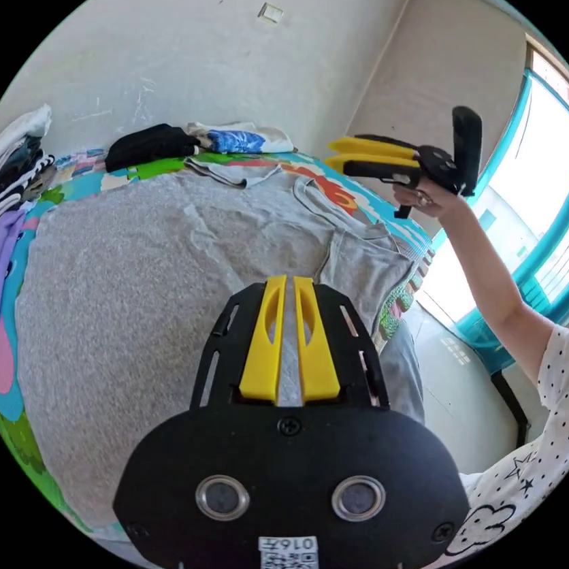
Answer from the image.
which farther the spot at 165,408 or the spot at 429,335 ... The spot at 429,335.
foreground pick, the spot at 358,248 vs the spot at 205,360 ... The spot at 205,360.
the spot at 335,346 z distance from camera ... 77 mm.
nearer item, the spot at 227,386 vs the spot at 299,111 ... The spot at 227,386.
